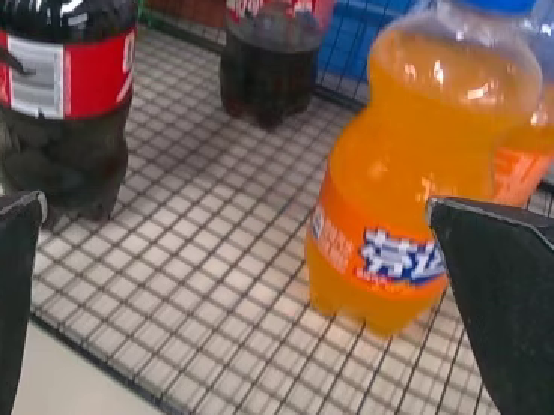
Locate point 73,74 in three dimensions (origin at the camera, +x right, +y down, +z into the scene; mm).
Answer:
(-78, -51, 216)

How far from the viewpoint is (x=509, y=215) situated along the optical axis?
0.294 feet

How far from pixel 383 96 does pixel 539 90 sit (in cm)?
5.1

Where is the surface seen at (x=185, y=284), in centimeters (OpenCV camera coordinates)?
(-4.1, 3.5, 26.9)

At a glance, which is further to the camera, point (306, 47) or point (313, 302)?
point (306, 47)

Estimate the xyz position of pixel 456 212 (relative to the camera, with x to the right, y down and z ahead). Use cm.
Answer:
(2.8, 0.1, 10.0)

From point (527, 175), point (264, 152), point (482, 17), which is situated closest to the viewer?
point (482, 17)

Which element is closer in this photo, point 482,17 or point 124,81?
point 482,17

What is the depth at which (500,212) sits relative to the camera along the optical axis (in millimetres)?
91

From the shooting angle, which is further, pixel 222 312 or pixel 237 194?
pixel 237 194

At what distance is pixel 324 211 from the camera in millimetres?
249

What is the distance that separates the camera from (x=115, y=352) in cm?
23.3

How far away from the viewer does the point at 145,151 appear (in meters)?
0.334

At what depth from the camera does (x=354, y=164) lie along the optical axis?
0.760 feet

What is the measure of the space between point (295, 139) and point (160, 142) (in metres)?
0.087

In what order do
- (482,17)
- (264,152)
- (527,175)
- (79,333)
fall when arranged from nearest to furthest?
(482,17) < (79,333) < (527,175) < (264,152)

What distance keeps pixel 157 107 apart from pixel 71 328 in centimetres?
17.6

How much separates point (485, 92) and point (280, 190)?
0.505 ft

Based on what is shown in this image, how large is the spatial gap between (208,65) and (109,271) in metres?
0.210

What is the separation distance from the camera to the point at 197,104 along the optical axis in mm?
384

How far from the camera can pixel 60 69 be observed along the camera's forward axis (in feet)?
0.702

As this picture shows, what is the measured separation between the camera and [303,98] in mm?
379

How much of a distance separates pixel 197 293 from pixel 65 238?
68 mm
